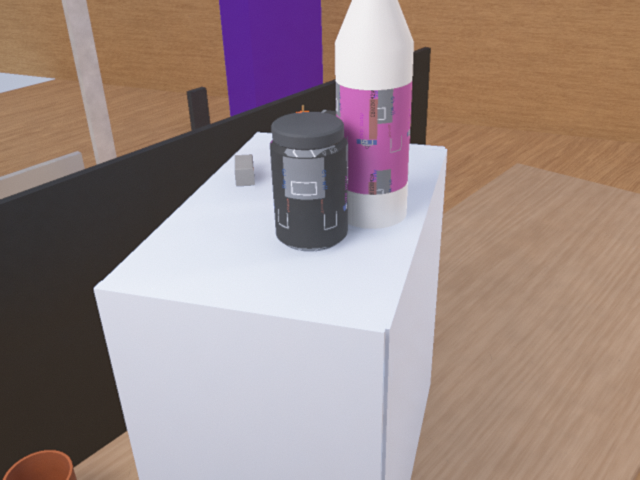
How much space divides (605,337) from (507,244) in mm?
356

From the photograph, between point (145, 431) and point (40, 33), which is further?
point (40, 33)

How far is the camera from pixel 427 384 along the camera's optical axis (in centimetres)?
102.8

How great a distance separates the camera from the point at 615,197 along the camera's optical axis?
167.7 cm

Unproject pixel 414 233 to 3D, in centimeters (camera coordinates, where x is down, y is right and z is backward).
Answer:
(-0.7, 9.9, -68.1)

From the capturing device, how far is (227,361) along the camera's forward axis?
0.603 m

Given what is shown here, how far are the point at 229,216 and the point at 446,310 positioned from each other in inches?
26.20

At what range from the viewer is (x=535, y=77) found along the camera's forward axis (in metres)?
3.756

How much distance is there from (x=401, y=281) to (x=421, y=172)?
253 mm

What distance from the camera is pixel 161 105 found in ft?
14.952

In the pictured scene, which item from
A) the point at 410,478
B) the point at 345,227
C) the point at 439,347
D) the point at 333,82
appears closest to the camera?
the point at 345,227

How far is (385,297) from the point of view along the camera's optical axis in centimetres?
58.1

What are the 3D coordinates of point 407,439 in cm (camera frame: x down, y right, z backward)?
(24.7, 10.8, -80.7)

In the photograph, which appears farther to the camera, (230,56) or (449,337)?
(230,56)

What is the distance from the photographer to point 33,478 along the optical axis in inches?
34.21

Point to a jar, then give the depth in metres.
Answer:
(309, 180), 0.610 metres

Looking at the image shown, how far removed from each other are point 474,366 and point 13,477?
726 mm

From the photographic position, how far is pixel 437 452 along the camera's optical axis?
3.158 feet
